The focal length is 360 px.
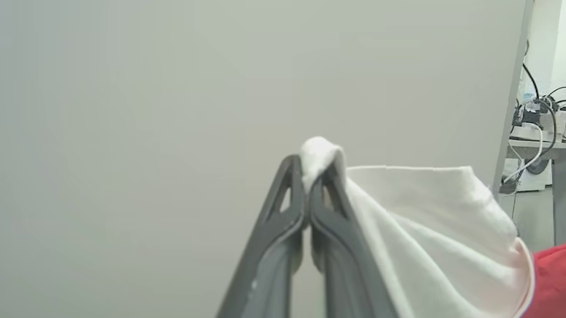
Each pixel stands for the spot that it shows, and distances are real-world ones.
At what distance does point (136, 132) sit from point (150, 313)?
33.3cm

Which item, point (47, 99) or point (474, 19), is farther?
point (474, 19)

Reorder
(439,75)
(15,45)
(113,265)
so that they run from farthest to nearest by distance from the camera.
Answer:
(439,75), (113,265), (15,45)

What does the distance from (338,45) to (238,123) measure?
9.66 inches

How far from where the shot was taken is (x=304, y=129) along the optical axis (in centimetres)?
68.1

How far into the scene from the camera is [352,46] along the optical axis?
683 mm

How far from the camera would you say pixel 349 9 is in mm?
668

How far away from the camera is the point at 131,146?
598mm

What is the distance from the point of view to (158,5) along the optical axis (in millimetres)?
571

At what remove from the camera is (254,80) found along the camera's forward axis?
639 mm

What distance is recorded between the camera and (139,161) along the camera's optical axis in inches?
23.88

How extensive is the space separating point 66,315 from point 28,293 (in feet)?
0.233

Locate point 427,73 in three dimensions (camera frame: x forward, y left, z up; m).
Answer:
(0.743, -0.308, 0.184)

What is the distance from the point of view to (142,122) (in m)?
0.596

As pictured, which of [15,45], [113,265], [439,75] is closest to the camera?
[15,45]

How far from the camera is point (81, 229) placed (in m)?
0.602

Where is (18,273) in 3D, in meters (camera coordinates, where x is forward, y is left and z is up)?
(0.588, 0.431, -0.186)

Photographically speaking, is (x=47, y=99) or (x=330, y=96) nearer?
(x=47, y=99)

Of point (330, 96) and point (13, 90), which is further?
point (330, 96)

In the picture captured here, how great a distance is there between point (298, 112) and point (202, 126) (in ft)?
0.588

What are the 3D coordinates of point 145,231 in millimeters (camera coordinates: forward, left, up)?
(633, 240, -125)

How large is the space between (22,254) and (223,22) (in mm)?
506

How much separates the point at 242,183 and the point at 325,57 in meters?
0.285
